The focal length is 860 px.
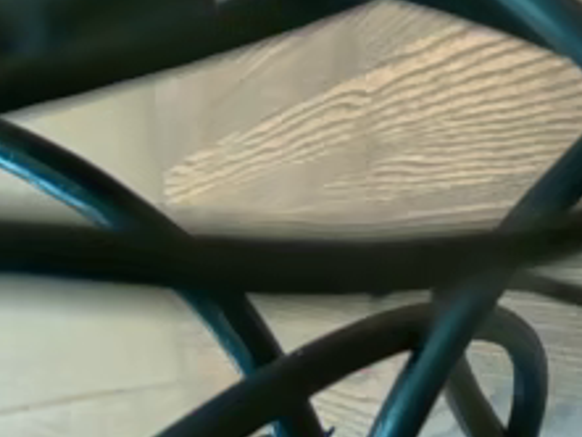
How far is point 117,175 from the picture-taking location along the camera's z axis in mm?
928

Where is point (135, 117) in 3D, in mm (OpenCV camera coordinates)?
(-167, -112, 945)

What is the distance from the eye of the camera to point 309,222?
1.852ft

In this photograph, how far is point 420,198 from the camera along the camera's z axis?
1.396ft

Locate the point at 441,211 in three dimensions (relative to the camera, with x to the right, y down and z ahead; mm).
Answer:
(73, -3, 408)

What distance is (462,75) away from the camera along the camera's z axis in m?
0.377

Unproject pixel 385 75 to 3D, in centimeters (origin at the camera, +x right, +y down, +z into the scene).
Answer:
(5.0, -7.5, 44.4)

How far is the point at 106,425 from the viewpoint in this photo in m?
0.901

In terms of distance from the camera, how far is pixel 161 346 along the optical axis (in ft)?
3.047

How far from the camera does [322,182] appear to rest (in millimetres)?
534

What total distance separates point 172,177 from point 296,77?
358mm

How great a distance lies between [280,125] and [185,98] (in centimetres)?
24.6

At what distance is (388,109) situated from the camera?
0.445m

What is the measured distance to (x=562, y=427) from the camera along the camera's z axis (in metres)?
0.341
